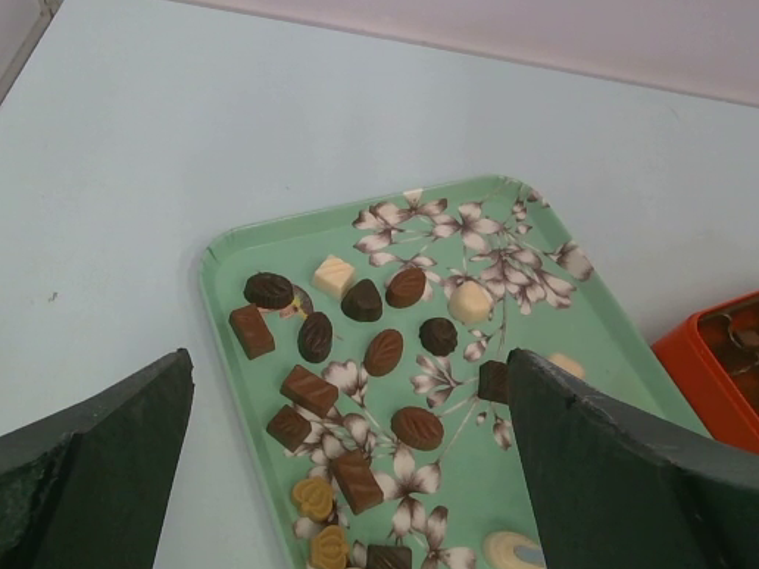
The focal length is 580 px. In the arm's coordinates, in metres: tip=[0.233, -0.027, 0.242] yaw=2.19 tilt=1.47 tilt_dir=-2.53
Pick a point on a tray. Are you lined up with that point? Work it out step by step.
Tray: at (469, 228)
Where the gripper would land if it went straight down: (296, 537)
Gap right in the image ~ 0.135 m
Gap up in the image ~ 0.253 m
Image right, in the arm's axes = (cos(yaw), sin(yaw)) = (cos(2.19), sin(2.19)) = (-0.580, 0.814)
Image up, in the arm's axes = (-sin(yaw), cos(yaw)) = (-0.814, -0.580)
Move = gap right * image right + gap up * image up = 0.135 * (-0.580, 0.814) + 0.253 * (-0.814, -0.580) = (-0.284, -0.037) m
Target = tip + move = (0.233, -0.027) + (-0.284, -0.037) = (-0.051, -0.064) m
Length of the move = sqrt((-0.284)**2 + (-0.037)**2) = 0.286 m
Lined up (within 0.02 m)? 0.286 >= 0.02, so no
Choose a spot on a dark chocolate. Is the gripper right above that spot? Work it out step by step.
Dark chocolate: at (256, 341)
Where the gripper would land if it went straight down: (296, 537)
Gap right in the image ~ -0.034 m
Gap up in the image ~ 0.123 m
Image right, in the arm's axes = (cos(yaw), sin(yaw)) = (cos(2.19), sin(2.19)) = (-0.580, 0.814)
Image up, in the arm's axes = (-sin(yaw), cos(yaw)) = (-0.814, -0.580)
Move = gap right * image right + gap up * image up = -0.034 * (-0.580, 0.814) + 0.123 * (-0.814, -0.580) = (-0.080, -0.099) m
Target = tip + move = (0.233, -0.027) + (-0.080, -0.099) = (0.153, -0.126) m
Length of the move = sqrt((-0.080)**2 + (-0.099)**2) = 0.127 m
Lined up (within 0.02 m)? 0.127 >= 0.02, so no
